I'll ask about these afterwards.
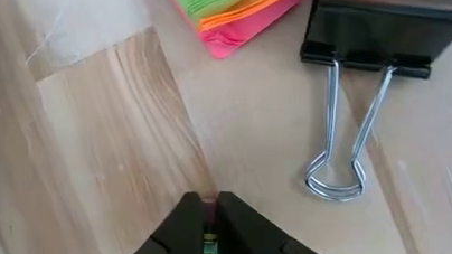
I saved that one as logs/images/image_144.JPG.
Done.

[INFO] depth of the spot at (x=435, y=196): 9 cm
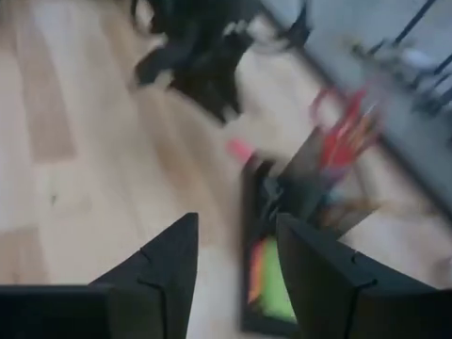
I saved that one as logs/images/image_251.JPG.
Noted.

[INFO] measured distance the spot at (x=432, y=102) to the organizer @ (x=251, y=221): 296 cm
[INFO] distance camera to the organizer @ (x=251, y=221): 37 cm
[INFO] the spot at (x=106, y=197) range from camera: 34 cm
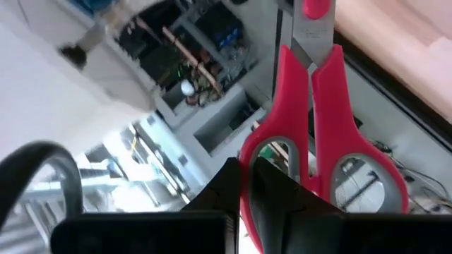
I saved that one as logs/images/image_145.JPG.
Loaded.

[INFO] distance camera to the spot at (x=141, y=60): 331 cm
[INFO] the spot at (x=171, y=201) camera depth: 373 cm
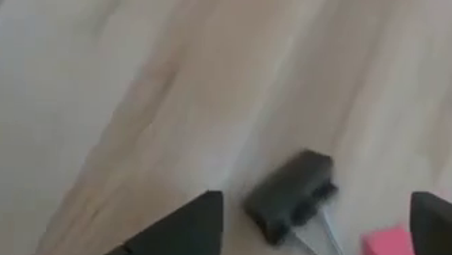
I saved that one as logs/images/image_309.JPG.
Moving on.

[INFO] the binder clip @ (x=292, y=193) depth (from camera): 16 cm
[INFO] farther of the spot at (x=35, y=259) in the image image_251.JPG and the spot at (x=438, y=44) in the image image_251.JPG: The spot at (x=438, y=44) in the image image_251.JPG
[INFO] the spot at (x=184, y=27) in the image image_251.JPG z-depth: 33 cm
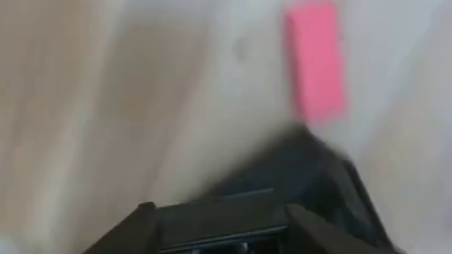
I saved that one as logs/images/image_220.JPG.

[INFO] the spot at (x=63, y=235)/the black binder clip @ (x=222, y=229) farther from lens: The spot at (x=63, y=235)
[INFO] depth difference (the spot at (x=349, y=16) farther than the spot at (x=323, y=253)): 10 cm
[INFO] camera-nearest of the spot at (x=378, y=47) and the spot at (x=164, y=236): The spot at (x=164, y=236)
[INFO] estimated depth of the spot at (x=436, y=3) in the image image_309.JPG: 20 cm
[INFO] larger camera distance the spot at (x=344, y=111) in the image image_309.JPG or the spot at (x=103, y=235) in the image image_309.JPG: The spot at (x=344, y=111) in the image image_309.JPG
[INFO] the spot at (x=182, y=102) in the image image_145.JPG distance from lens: 368 cm
